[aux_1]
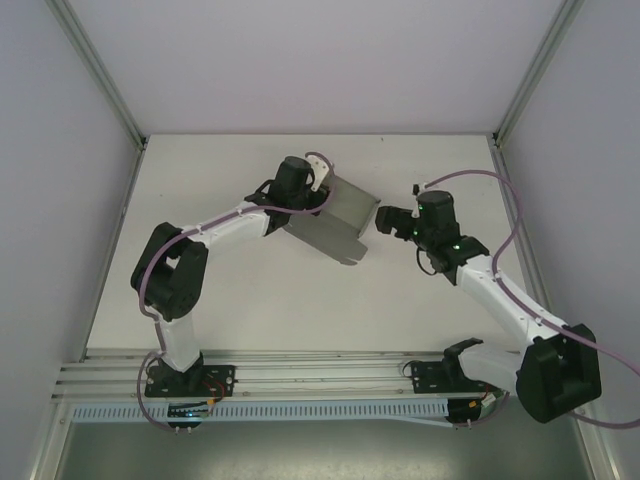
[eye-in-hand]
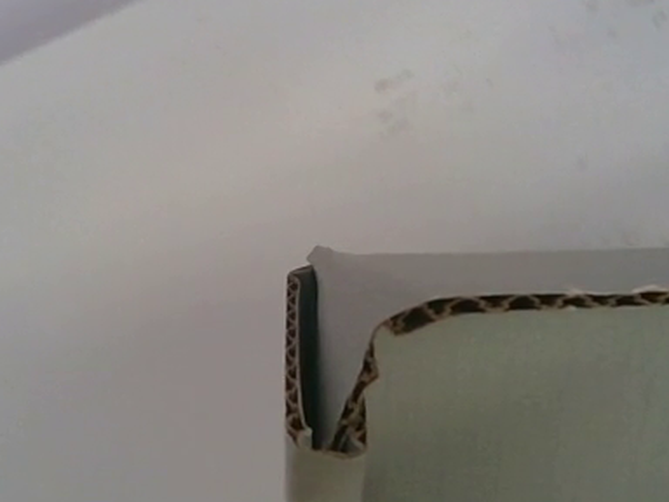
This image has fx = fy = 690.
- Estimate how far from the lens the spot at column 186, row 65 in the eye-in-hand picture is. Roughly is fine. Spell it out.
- thirty-five centimetres
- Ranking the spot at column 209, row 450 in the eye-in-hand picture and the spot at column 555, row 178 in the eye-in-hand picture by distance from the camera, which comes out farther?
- the spot at column 555, row 178 in the eye-in-hand picture
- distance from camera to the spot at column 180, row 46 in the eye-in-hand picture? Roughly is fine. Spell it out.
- thirty-six centimetres
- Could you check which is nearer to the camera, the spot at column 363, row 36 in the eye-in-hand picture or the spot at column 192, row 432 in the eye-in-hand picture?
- the spot at column 192, row 432 in the eye-in-hand picture
